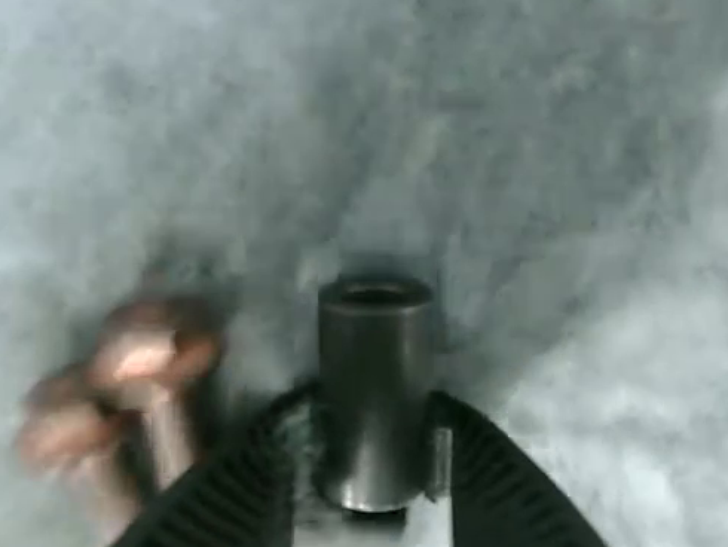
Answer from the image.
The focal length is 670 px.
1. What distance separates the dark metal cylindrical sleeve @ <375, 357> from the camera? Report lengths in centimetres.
10.4 centimetres
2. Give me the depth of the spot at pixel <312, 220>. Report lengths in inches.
4.4 inches
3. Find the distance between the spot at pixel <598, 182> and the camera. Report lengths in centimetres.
10.6 centimetres
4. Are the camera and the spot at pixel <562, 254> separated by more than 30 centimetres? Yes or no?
no
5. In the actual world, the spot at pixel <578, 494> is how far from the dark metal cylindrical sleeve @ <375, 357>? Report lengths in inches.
2.3 inches
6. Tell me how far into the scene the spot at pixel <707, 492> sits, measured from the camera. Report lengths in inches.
5.1 inches
